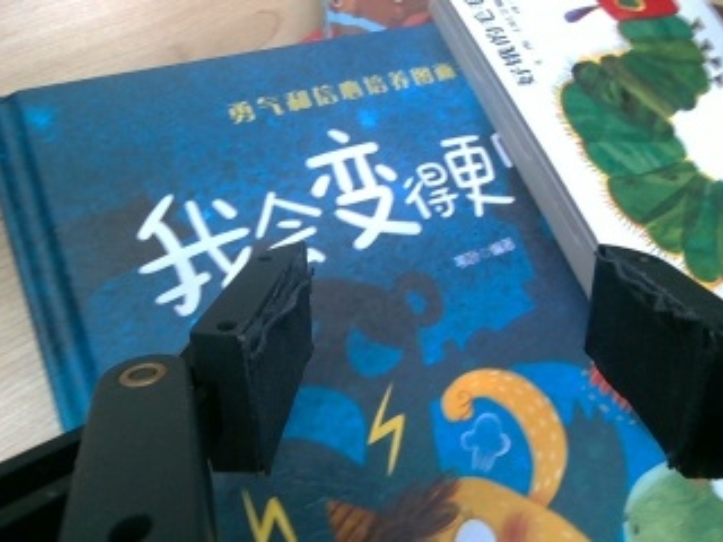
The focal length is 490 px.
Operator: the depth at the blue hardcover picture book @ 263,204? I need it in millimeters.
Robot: 147 millimeters
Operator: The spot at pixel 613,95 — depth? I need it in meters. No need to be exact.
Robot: 0.17 meters
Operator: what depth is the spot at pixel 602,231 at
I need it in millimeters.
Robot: 149 millimeters
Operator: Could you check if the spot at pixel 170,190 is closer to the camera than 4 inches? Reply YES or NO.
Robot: NO
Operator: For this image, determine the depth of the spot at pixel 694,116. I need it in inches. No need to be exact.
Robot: 7 inches
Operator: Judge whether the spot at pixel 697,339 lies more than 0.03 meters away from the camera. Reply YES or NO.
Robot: YES
